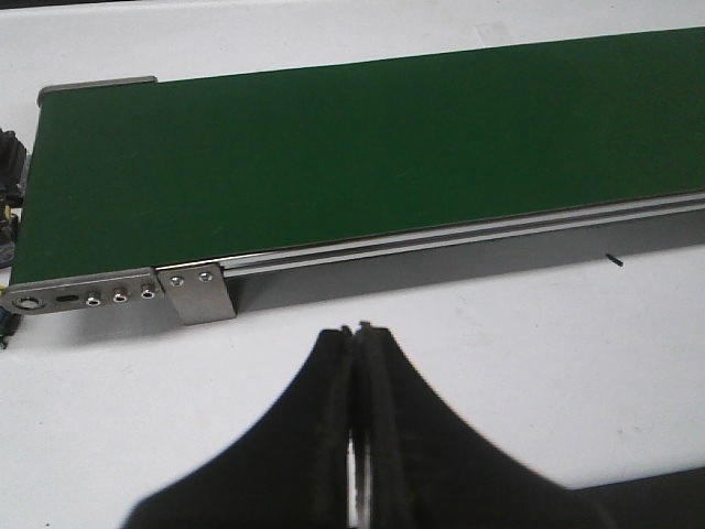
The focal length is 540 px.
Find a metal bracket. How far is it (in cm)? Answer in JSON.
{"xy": [196, 291], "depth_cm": 32.2}
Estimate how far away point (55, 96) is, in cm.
36.7
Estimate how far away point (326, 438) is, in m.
0.074
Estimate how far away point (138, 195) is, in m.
0.325
